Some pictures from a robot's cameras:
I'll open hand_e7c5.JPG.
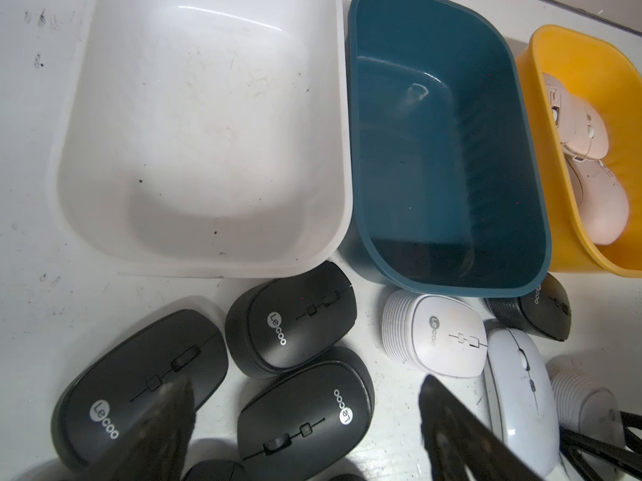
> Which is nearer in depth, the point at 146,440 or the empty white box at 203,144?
the point at 146,440
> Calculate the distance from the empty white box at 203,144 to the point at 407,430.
approx. 26.8 centimeters
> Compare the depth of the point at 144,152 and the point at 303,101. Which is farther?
the point at 303,101
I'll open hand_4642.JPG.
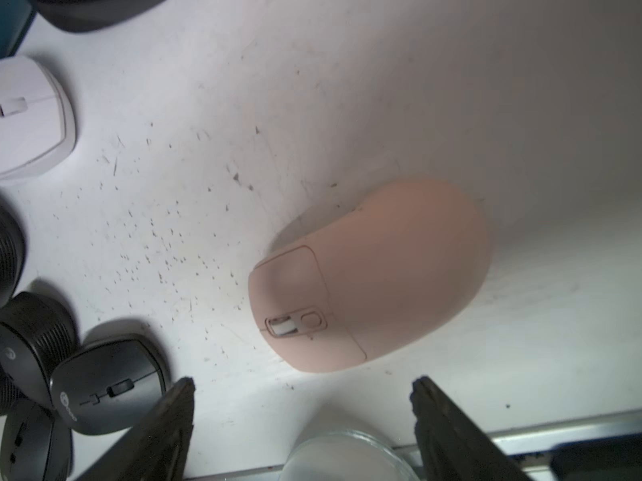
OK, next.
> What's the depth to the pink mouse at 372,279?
approx. 10.3 centimeters
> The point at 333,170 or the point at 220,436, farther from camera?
the point at 220,436
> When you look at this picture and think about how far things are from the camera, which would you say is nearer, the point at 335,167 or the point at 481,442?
the point at 481,442
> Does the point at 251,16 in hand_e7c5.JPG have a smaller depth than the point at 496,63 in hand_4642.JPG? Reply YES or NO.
NO
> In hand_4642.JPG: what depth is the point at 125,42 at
approx. 14.3 centimeters
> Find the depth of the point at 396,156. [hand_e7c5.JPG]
approx. 27.0 centimeters
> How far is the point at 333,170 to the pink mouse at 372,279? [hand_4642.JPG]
approx. 5.3 centimeters
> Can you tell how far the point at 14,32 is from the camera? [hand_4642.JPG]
approx. 15.0 centimeters
